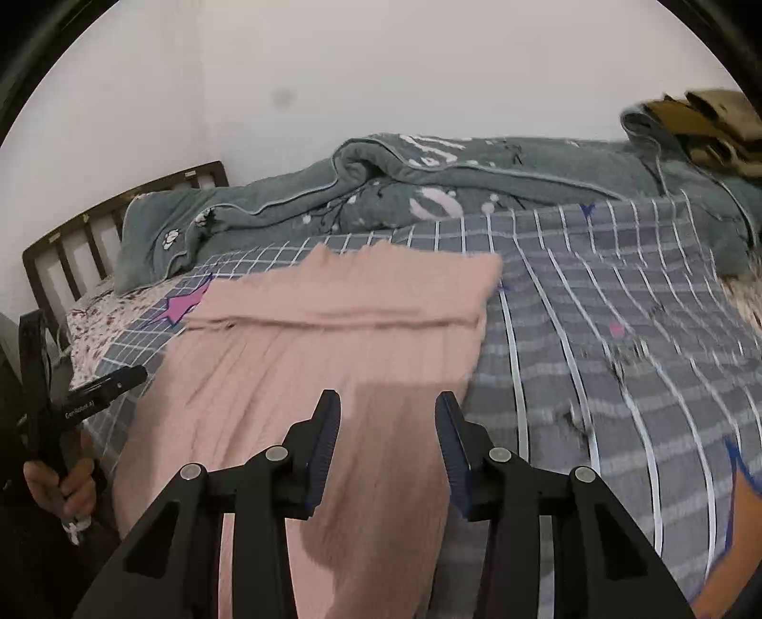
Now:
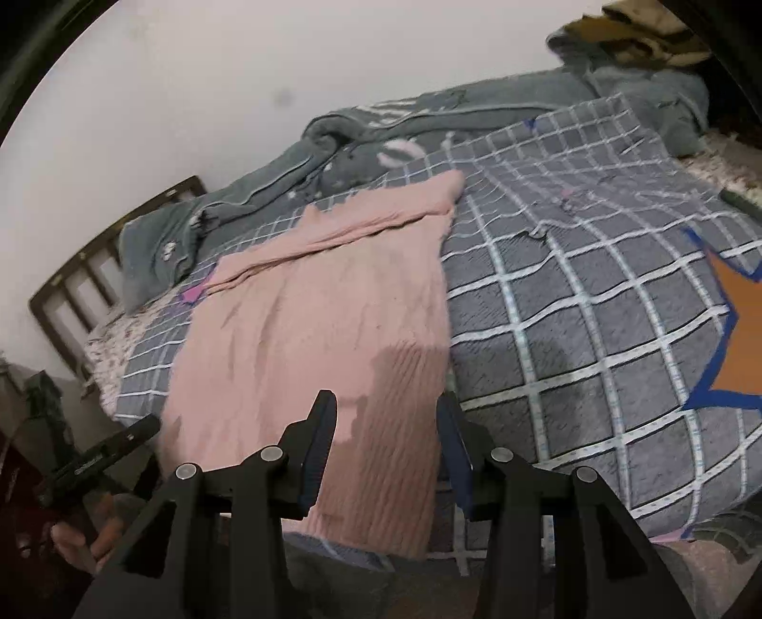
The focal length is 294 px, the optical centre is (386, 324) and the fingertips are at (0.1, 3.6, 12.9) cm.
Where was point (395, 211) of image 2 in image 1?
[414, 303]
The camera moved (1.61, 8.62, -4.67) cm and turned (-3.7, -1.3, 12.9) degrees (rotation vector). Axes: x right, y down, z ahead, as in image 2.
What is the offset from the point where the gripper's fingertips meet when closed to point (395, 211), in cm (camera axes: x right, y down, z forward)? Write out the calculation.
In image 1: (414, 303)
Lens distortion: too large to triangulate
Depth ≈ 31.9 cm
Right of the camera ≈ 1.0 cm
Down from the camera ≈ -13.0 cm
Offset = (right, down, depth) − fingertips = (1.0, -13.0, 31.9) − (0.1, 3.6, 12.9) = (0.9, -16.6, 19.0) cm
Between the fingers? no
